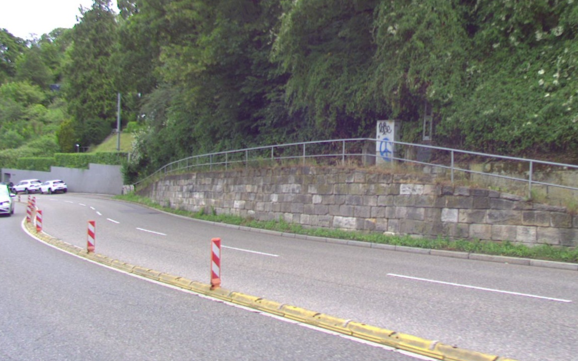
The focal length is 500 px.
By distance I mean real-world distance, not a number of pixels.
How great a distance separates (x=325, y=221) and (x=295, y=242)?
1.34 metres

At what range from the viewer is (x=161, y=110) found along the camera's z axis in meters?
36.8

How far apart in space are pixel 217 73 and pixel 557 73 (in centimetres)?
1484

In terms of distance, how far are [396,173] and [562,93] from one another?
4.47 m

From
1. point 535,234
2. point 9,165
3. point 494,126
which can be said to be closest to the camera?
point 535,234

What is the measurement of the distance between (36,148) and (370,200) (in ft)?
256

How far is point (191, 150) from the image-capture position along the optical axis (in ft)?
104

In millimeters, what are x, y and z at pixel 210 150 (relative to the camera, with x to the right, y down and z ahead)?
(-4167, -1599, 27530)

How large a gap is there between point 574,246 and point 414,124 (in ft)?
21.1

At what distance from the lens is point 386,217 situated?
1321 cm

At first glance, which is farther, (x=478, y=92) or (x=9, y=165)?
(x=9, y=165)

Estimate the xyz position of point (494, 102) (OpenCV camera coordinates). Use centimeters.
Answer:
(539, -197, 1267)

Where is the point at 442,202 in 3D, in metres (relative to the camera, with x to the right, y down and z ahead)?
(3.71, 0.53, 11.82)

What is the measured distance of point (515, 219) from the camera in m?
10.4

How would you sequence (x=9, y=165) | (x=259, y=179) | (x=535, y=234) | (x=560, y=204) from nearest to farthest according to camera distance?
(x=535, y=234) < (x=560, y=204) < (x=259, y=179) < (x=9, y=165)

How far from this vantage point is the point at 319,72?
658 inches

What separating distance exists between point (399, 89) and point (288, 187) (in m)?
4.98

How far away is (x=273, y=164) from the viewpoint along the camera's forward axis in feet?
58.7

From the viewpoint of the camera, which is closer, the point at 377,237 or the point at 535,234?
the point at 535,234

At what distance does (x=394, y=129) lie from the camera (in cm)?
1538

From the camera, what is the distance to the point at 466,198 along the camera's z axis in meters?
11.3

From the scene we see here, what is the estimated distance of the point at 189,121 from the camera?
29.7 metres
